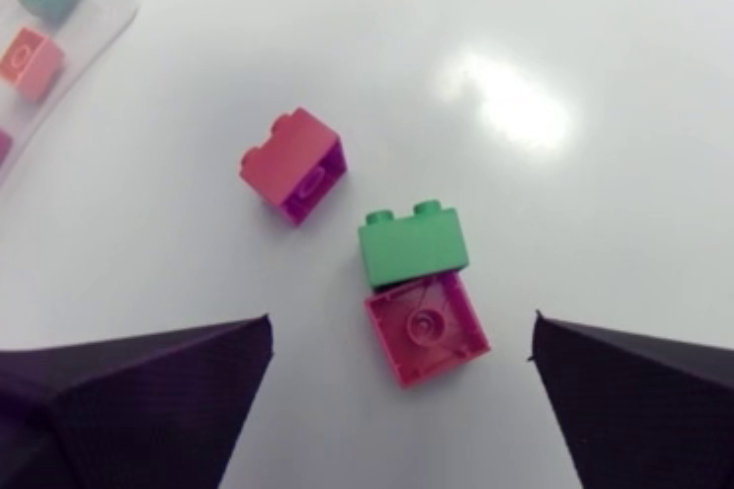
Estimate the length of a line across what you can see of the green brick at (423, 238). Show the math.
Real span ~ 3.1 cm
Opposite edges: (363, 252), (460, 231)
Span in the image = sqrt((460 - 363)**2 + (252 - 231)**2) = 99 px
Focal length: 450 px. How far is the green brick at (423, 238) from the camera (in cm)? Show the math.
Distance from the camera = focal length * real span / span in the image = 450 * 3.1 / 99 = 14.1 cm
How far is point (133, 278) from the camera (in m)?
0.162
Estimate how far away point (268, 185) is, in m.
0.141
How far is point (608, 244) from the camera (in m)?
0.171
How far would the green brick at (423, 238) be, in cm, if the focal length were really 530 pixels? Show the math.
Distance from the camera = focal length * real span / span in the image = 530 * 3.1 / 99 = 16.6 cm
